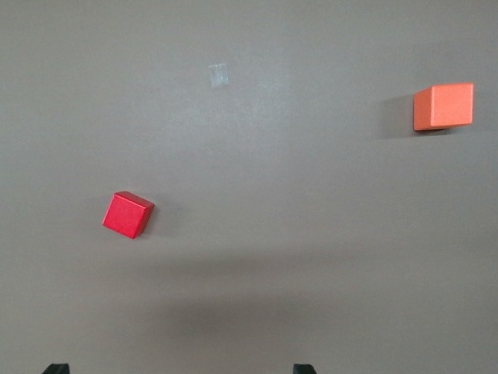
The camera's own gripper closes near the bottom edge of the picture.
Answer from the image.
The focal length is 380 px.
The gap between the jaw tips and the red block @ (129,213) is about 364 millimeters.
